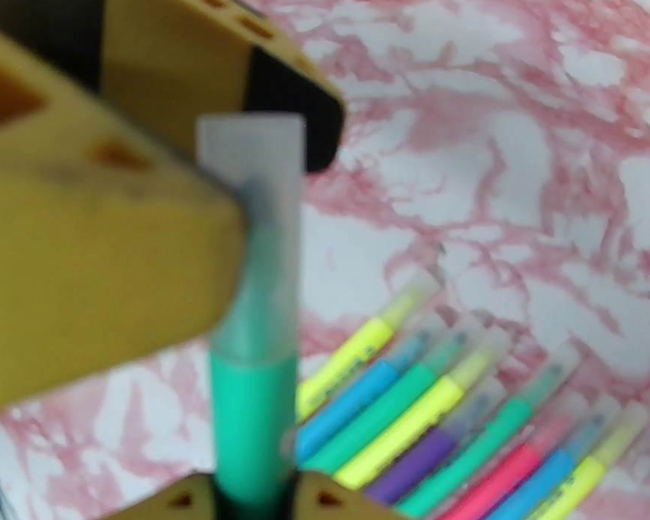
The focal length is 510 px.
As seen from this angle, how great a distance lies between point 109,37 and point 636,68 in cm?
33.2

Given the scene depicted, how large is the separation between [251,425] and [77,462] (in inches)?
11.72

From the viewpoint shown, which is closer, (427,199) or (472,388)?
(472,388)

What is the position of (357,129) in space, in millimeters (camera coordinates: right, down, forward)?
(23, -87, 325)

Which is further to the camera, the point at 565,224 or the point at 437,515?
the point at 565,224

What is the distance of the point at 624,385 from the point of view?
212 millimetres

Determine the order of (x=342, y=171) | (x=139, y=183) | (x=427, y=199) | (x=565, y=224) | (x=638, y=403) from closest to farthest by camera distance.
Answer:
(x=139, y=183) < (x=638, y=403) < (x=565, y=224) < (x=427, y=199) < (x=342, y=171)

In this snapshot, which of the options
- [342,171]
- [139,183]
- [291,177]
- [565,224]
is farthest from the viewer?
[342,171]

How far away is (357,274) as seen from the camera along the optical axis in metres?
0.286

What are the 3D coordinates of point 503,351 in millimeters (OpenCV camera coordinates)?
(91, 45, 238)

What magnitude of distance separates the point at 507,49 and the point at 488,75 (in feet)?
0.101

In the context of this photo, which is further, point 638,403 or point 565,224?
point 565,224

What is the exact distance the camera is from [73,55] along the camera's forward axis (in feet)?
0.318

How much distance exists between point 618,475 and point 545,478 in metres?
0.044

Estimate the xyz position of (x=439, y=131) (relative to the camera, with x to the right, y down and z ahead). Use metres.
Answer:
(0.074, -0.081, 0.304)

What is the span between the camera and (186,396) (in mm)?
291

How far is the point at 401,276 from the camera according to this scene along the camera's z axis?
0.277 m

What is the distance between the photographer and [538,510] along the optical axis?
0.637ft

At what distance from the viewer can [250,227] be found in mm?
65

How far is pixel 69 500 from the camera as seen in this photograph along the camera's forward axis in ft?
0.939

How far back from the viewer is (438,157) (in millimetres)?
297

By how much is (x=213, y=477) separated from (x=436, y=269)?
209 millimetres

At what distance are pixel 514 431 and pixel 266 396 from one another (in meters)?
0.186
